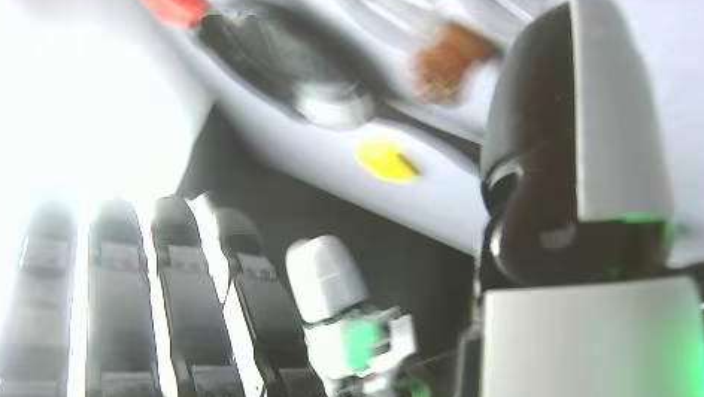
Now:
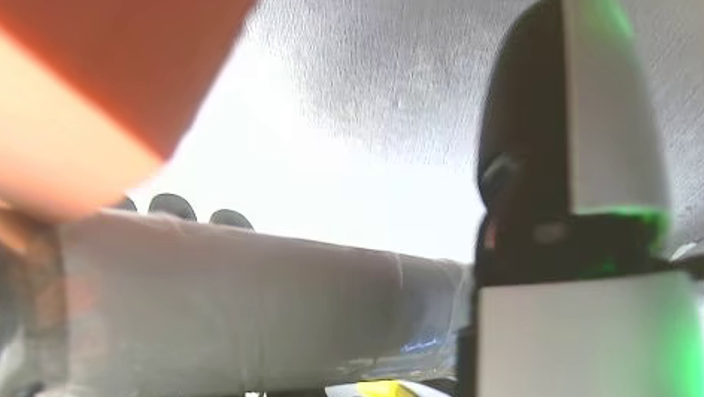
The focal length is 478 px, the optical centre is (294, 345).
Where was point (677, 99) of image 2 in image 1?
out of view
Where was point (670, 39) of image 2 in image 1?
out of view
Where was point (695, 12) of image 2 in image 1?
out of view
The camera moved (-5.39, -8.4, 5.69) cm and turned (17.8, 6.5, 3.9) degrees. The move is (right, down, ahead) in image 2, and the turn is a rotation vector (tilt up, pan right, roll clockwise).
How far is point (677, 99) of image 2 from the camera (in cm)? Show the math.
Same point in image 1: out of view, so can't triangulate
Estimated depth ≈ 11.1 cm
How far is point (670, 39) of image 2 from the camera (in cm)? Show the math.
Same point in image 1: out of view, so can't triangulate
Estimated depth ≈ 10.0 cm
